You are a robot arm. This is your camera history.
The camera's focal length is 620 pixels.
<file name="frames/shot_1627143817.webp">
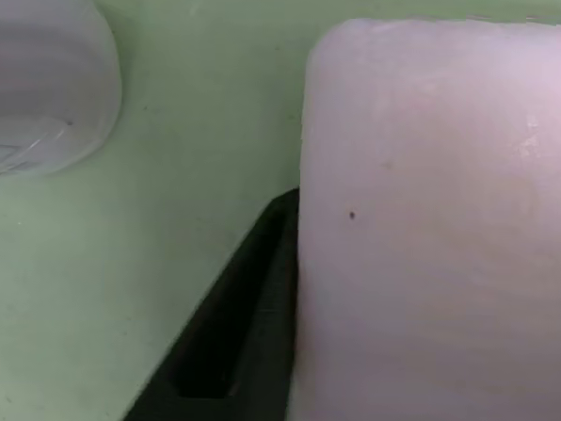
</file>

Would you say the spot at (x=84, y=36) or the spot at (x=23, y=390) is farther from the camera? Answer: spot at (x=23, y=390)
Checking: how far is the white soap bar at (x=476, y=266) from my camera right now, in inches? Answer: 3.8
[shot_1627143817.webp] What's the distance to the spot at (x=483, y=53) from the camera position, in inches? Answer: 3.8
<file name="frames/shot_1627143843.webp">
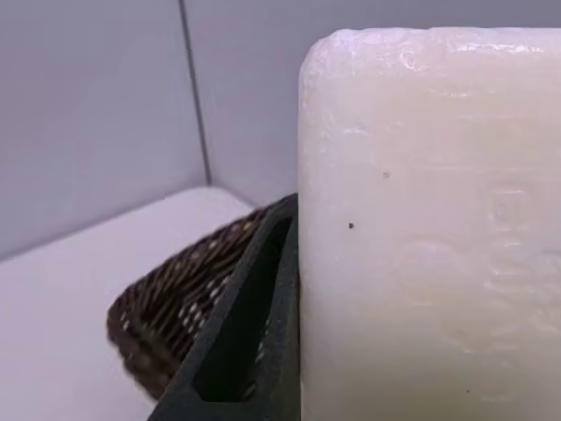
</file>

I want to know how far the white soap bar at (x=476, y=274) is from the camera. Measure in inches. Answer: 3.9
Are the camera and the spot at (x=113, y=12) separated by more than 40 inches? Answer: no
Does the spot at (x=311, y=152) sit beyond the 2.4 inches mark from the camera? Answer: yes
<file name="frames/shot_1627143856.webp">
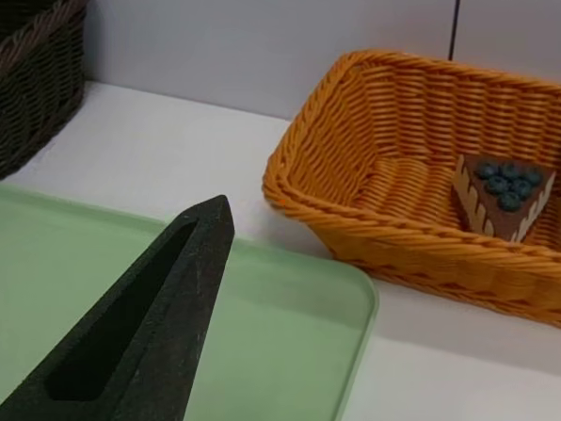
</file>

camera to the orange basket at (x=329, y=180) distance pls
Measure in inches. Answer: 17.3
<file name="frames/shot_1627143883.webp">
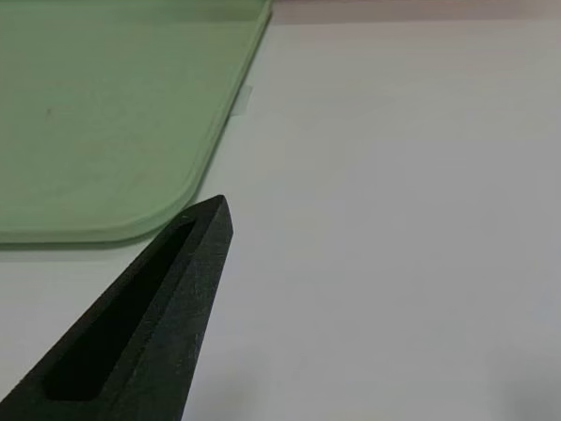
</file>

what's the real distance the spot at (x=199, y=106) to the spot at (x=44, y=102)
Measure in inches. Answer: 3.6
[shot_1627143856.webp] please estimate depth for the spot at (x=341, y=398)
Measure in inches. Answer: 13.9
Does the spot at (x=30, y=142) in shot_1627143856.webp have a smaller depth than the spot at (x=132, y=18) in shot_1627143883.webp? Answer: no
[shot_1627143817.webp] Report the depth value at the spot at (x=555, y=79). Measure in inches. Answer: 3.7
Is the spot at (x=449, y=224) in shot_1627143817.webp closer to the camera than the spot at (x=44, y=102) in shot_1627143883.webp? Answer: yes
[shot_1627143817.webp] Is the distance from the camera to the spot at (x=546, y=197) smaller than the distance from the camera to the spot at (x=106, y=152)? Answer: yes
